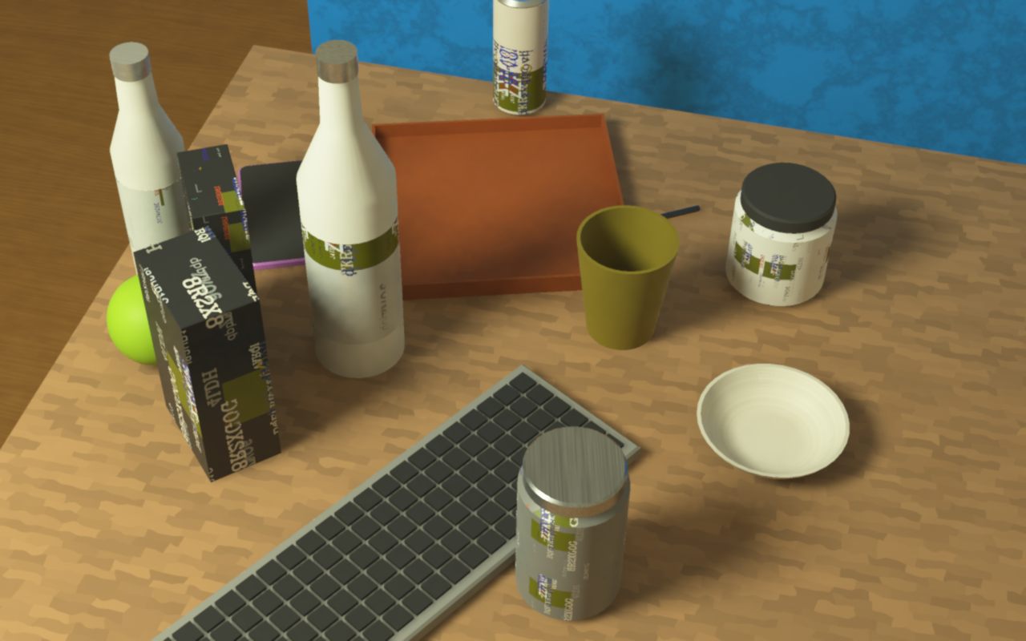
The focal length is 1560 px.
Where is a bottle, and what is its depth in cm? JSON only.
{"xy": [350, 228], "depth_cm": 118.3}
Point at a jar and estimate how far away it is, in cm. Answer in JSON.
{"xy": [571, 522], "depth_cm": 104.8}
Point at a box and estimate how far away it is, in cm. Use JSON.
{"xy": [209, 351], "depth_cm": 112.6}
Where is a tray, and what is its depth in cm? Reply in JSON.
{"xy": [497, 201], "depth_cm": 145.8}
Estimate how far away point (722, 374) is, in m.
1.270
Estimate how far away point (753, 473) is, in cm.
119.9
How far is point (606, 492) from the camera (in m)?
1.044
